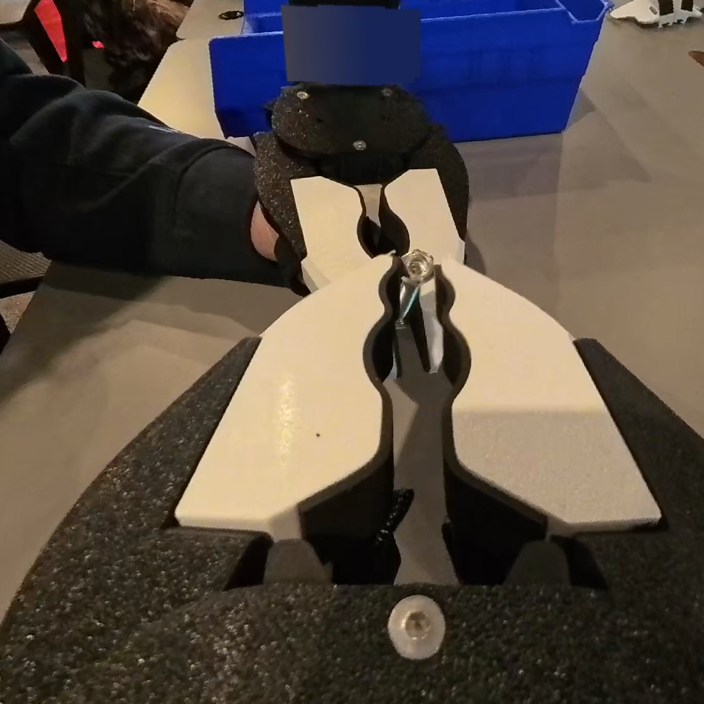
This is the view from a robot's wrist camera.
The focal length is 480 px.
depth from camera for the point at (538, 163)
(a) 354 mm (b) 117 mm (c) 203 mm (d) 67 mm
a
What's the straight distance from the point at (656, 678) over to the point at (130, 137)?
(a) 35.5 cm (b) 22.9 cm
a
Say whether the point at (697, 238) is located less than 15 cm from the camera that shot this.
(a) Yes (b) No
b
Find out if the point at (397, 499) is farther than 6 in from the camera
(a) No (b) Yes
b
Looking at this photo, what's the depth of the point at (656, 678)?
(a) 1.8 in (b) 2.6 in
a
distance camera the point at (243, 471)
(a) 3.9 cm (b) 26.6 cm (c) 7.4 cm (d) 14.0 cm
c
